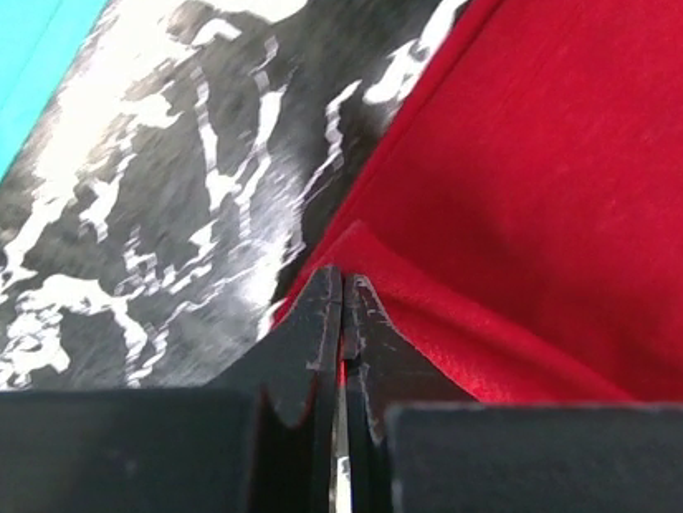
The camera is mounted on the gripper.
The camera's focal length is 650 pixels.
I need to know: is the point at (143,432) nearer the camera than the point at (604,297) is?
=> Yes
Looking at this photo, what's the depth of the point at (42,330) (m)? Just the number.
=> 0.251
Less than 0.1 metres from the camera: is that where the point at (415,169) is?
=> No
